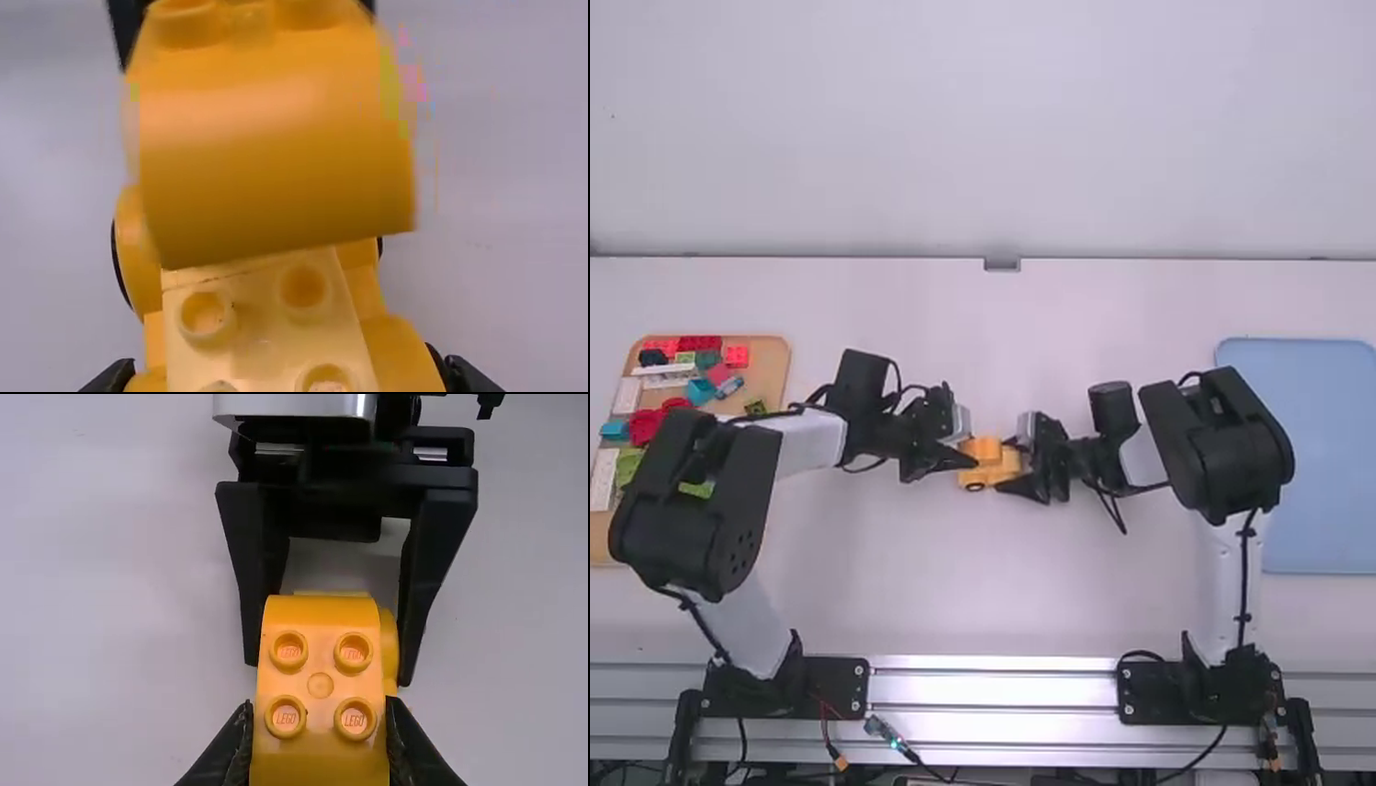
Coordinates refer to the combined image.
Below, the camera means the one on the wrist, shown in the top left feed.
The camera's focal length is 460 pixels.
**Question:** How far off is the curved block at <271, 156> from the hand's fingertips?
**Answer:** Measured from the fingertips, the curved block at <271, 156> is 0.060 meters away.

